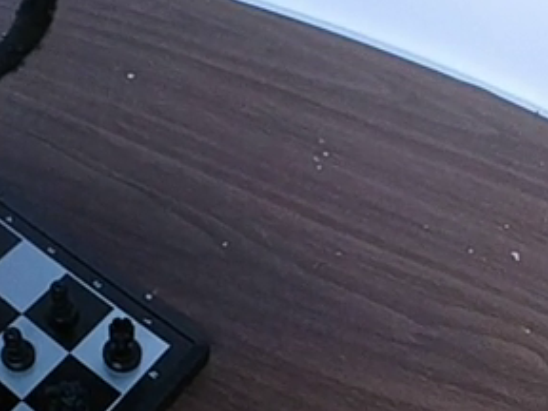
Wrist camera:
The depth at the surface at (427,234) is 38 cm.
Comparing the surface at (25,73) and the surface at (442,387), the smaller distance from the camera belongs to the surface at (442,387).
The surface at (185,299) is at a depth of 33 cm.
The straight-line distance between the surface at (183,54) and the surface at (185,299) is 21 cm.
The estimated depth of the surface at (183,54) from the camera is 46 cm.
